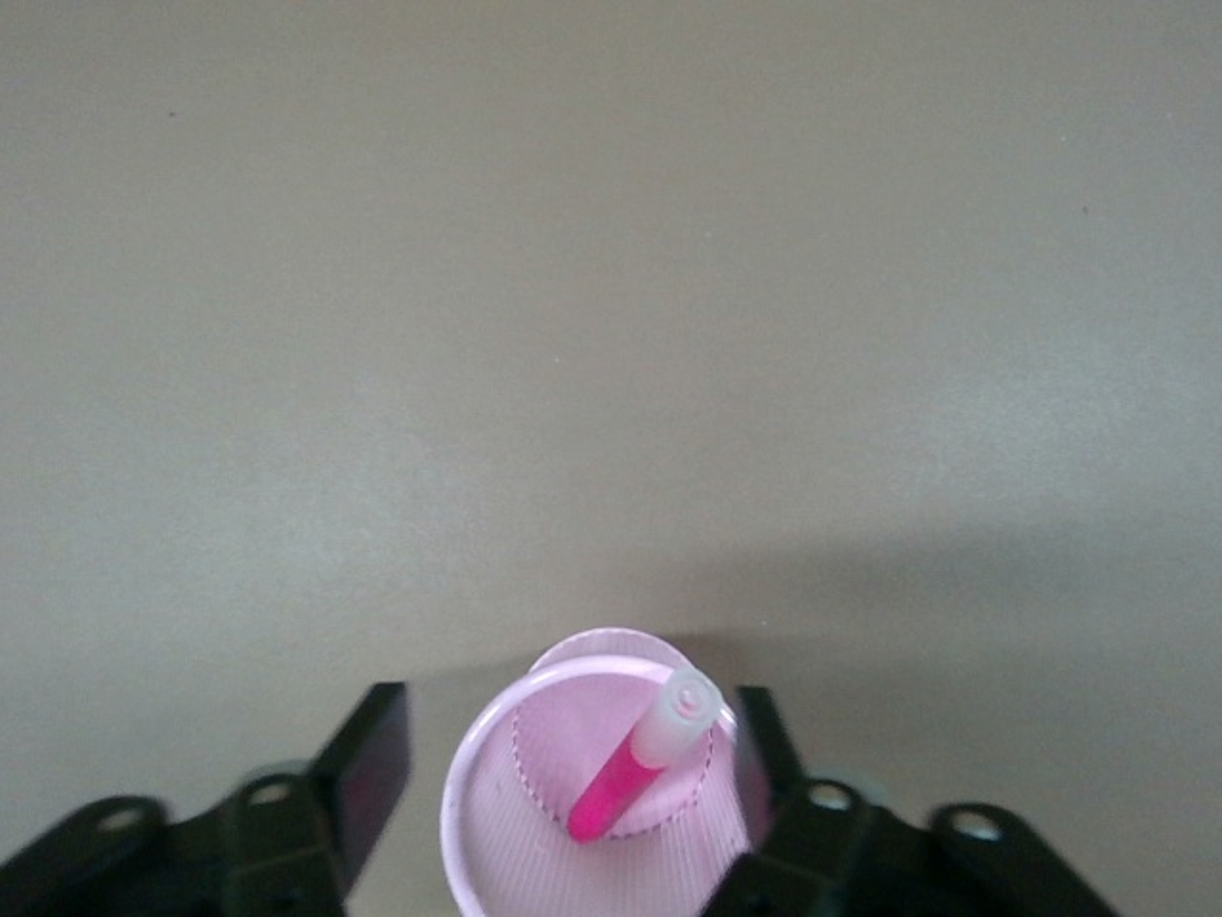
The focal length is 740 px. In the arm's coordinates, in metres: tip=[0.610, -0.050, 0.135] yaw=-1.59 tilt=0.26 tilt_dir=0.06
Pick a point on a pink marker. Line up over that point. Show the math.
Pink marker: pixel (646, 763)
Spot straight below the gripper: (599, 680)
Gap right in the picture ≈ 0.017 m
Gap up in the picture ≈ -0.015 m
Picture right, in the arm's axes = (cos(yaw), sin(yaw)) = (cos(-1.59), sin(-1.59)) = (-0.019, -1.000)
Picture up, in the arm's axes = (-sin(yaw), cos(yaw)) = (1.000, -0.019)
Move = gap right × picture right + gap up × picture up = 0.017 × (-0.019, -1.000) + (-0.015) × (1.000, -0.019) = (-0.015, -0.017) m
Goal = tip + move = (0.610, -0.050) + (-0.015, -0.017) = (0.595, -0.067) m
Distance to move = √((-0.015)² + (-0.017)²) = 0.023 m
Lined up to begin with (within 0.02 m)? 0.023 ≥ 0.02, so no
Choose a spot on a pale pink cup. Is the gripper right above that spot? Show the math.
Pale pink cup: pixel (489, 870)
Spot straight below the gripper: (599, 680)
Gap right in the picture ≈ -0.029 m
Gap up in the picture ≈ -0.047 m
Picture right, in the arm's axes = (cos(yaw), sin(yaw)) = (cos(-1.59), sin(-1.59)) = (-0.019, -1.000)
Picture up, in the arm's axes = (-sin(yaw), cos(yaw)) = (1.000, -0.019)
Move = gap right × picture right + gap up × picture up = -0.029 × (-0.019, -1.000) + (-0.047) × (1.000, -0.019) = (-0.046, 0.030) m
Goal = tip + move = (0.610, -0.050) + (-0.046, 0.030) = (0.564, -0.020) m
Distance to move = √((-0.046)² + 0.030²) = 0.055 m
Lined up (within 0.02 m)? 0.055 ≥ 0.02, so no
